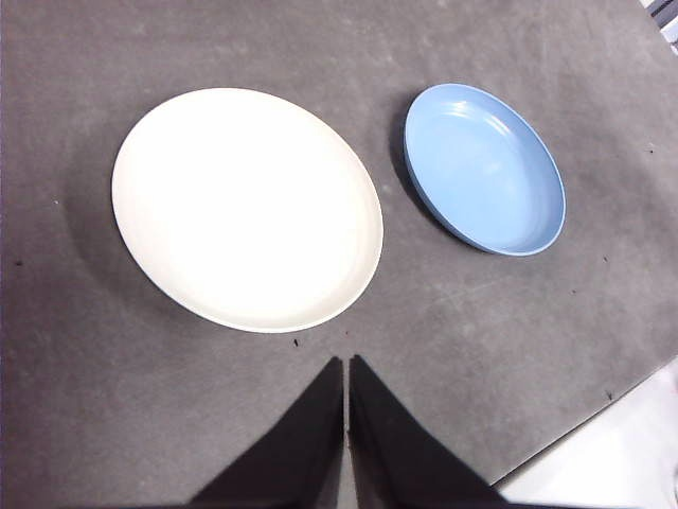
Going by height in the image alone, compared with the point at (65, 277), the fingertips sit lower.
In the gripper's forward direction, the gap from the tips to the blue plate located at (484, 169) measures 16 in.
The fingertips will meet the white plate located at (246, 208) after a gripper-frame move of 3 in left, 1 in down and 10 in forward.
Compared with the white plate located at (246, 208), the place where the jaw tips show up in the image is lower.
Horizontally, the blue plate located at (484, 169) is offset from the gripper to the right.
